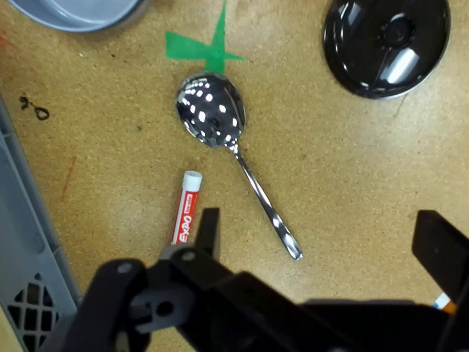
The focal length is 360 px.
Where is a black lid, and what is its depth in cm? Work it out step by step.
Pixel: (386, 34)
Edges: (324, 49), (444, 49)
Apparent size = 444 - 324 = 120 px
Physical size ~ 11.4 cm
Depth = focal length * physical size / apparent size = 360 * 11.4 / 120 = 34.2 cm
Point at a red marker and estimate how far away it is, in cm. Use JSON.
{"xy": [192, 177], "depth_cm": 36.2}
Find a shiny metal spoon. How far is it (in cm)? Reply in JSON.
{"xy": [210, 106], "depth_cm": 32.8}
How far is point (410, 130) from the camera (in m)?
0.380
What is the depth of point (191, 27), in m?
0.333
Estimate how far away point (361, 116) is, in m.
0.372
